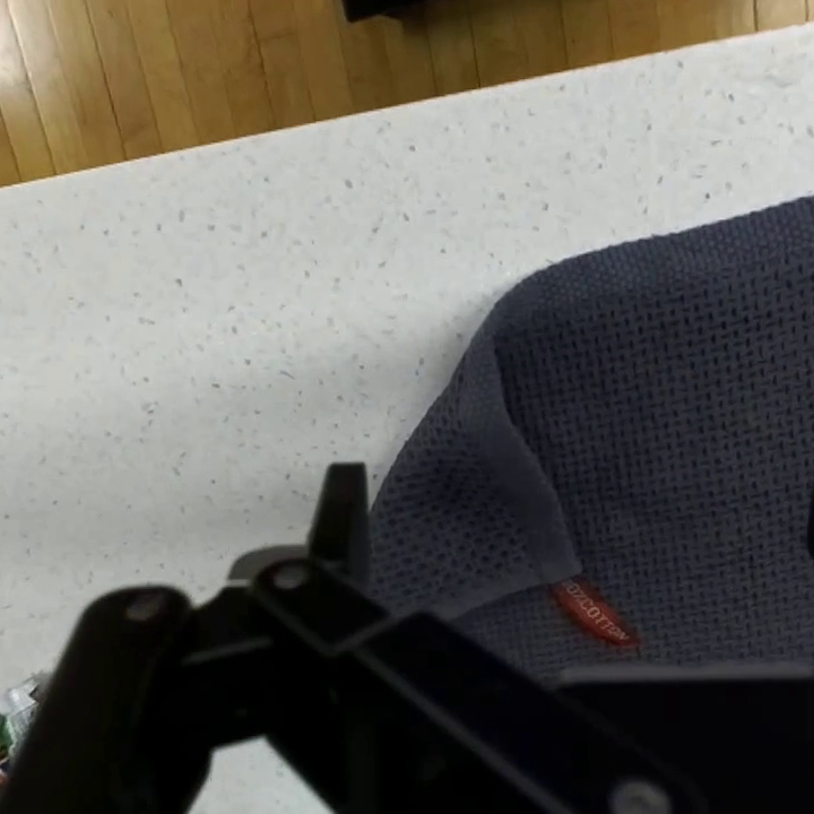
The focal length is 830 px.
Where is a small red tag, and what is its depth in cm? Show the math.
Position in the image: (595, 611)
Edges: (561, 583), (623, 646)
Size in pixels = sqrt((623 - 561)^2 + (646 - 583)^2) = 88 px
Physical size ≈ 3.5 cm
Depth = focal length * physical size / size in pixels = 830 * 3.5 / 88 = 33.0 cm
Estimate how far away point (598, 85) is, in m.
0.278
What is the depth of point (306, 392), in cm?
32.7
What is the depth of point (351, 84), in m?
1.138
